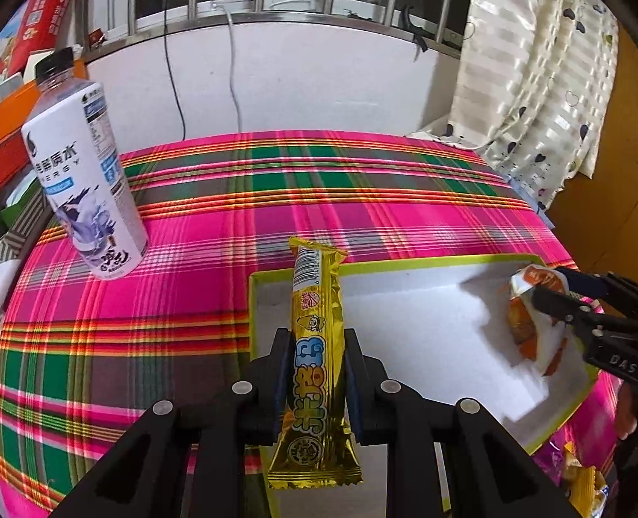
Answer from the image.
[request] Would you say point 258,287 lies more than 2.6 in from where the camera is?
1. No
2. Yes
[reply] 2
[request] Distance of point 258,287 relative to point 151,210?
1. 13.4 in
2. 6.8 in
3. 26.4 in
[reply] 2
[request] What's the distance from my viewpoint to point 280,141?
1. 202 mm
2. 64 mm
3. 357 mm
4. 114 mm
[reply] 3
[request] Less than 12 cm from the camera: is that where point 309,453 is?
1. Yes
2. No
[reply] 1
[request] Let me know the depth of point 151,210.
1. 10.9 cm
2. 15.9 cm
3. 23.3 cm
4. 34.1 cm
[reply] 3
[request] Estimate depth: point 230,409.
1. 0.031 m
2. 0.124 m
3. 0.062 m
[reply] 3
